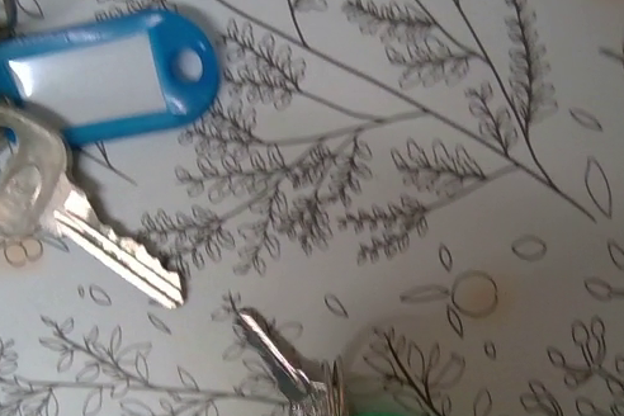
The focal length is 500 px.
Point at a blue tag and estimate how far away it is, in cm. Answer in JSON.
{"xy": [132, 74], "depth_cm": 9.9}
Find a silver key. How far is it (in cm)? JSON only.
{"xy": [33, 197], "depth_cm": 10.3}
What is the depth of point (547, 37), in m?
0.092
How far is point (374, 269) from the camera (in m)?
0.100
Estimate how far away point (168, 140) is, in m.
0.100
